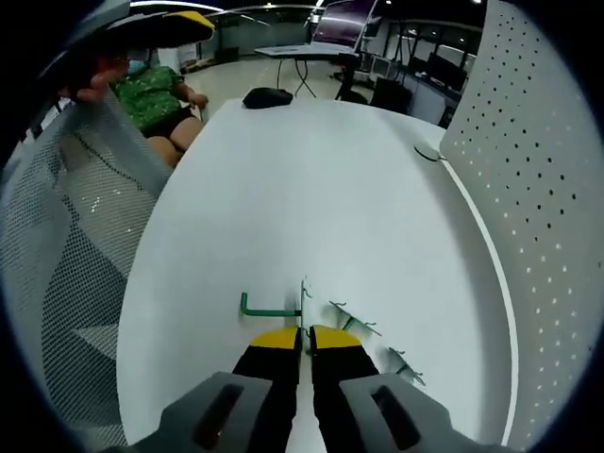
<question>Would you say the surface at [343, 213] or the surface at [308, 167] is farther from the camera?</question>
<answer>The surface at [308, 167]</answer>
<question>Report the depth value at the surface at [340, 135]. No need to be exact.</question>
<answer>~28 cm</answer>
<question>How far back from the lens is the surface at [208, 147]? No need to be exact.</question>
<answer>~24 cm</answer>
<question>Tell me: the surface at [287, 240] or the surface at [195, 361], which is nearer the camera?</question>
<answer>The surface at [195, 361]</answer>
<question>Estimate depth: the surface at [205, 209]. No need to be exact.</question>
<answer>~18 cm</answer>
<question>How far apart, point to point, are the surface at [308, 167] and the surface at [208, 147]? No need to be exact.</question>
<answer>~15 cm</answer>
